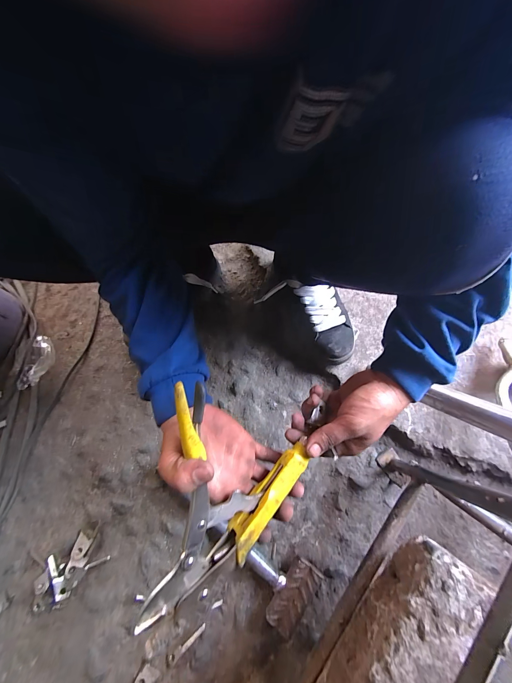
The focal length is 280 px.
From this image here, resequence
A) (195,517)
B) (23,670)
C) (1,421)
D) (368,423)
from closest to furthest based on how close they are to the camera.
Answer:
(195,517) < (368,423) < (23,670) < (1,421)

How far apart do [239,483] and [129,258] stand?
0.879 ft

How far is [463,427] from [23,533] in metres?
0.804

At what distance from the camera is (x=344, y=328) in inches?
20.96

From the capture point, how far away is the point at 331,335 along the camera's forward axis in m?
0.522

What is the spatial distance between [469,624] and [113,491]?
1.756ft

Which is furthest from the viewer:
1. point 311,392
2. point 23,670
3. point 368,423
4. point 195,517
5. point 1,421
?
point 1,421

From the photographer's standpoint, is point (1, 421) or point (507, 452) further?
point (1, 421)

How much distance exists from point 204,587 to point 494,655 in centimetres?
21.7

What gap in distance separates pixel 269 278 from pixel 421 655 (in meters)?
0.584

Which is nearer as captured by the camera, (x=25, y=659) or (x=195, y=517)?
(x=195, y=517)

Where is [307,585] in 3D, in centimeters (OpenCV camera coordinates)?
(8.1, 37.9, 43.1)

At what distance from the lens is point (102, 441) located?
1.802ft

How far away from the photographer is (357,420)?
0.276 m

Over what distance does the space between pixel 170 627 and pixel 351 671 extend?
0.205 m

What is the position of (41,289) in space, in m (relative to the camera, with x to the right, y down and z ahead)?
(-0.519, -0.126, 0.674)

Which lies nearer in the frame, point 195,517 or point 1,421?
point 195,517

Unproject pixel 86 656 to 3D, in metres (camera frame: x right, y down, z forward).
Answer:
(-0.261, 0.484, 0.425)

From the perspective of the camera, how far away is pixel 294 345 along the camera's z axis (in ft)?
1.958

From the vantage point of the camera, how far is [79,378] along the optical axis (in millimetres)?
595

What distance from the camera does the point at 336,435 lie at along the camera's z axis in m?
0.282

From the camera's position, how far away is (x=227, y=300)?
0.644 meters

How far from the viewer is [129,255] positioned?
1.014 ft
